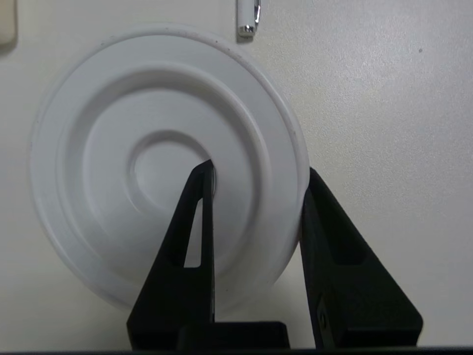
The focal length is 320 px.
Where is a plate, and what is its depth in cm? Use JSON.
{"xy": [165, 102], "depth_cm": 15.4}
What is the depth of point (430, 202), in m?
0.157
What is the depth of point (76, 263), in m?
0.167
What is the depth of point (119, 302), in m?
0.163
